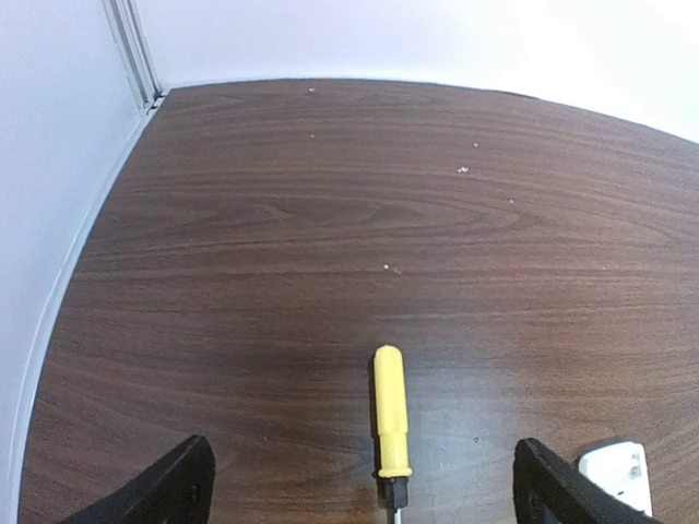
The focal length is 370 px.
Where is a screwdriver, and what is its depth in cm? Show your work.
Location: (389, 379)
Edge pixels: (378, 435), (407, 433)
Size in pixels = sqrt((407 - 378)**2 + (435 - 433)**2) = 29 px
Physical size ~ 1.7 cm
Depth = focal length * physical size / size in pixels = 370 * 1.7 / 29 = 21.7 cm
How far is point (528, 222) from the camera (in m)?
0.31
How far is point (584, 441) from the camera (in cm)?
20.5
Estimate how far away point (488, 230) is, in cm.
30.0
